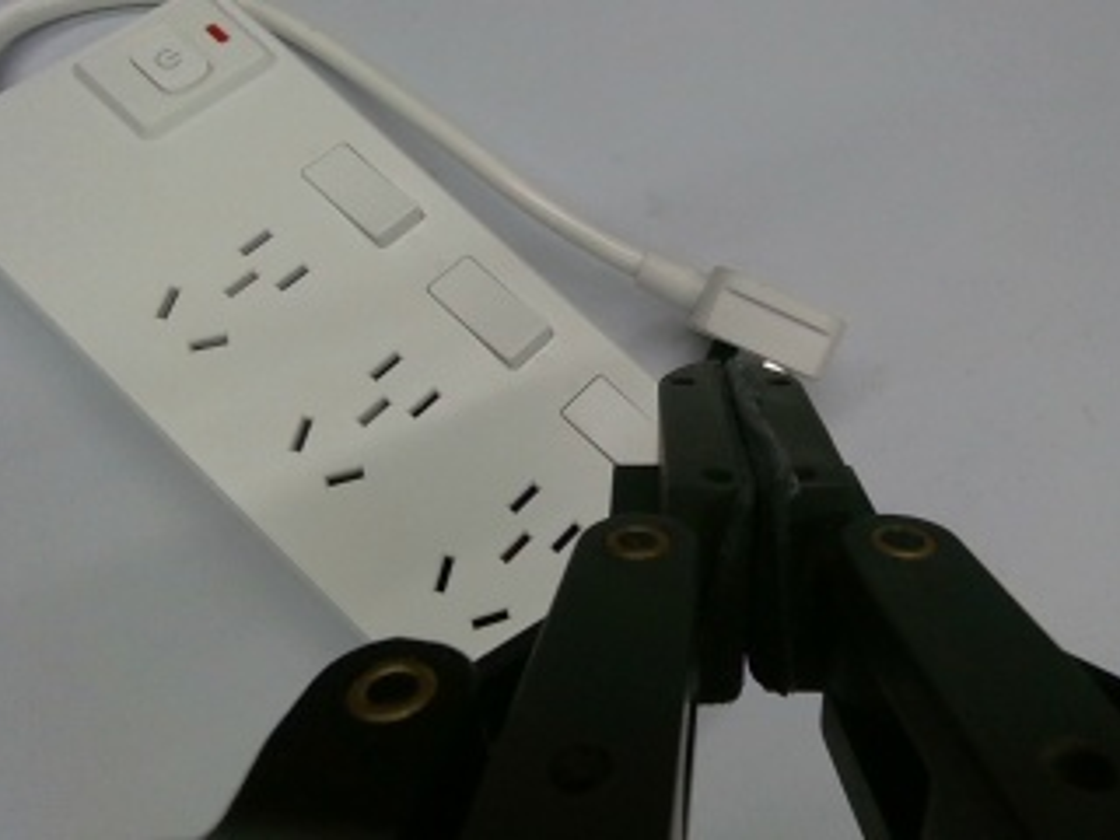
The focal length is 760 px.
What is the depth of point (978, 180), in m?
0.246
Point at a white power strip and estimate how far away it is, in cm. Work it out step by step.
Location: (281, 330)
Edge pixels: (171, 440), (428, 183)
Size in the image = √((428 − 171)² + (440 − 183)²) = 363 px
True size ≈ 8.3 cm
Depth = focal length × true size ÷ size in the image = 760 × 8.3 ÷ 363 = 17.4 cm
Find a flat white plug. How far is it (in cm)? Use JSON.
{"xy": [778, 316], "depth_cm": 18.1}
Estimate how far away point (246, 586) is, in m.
0.176
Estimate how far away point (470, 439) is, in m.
0.170
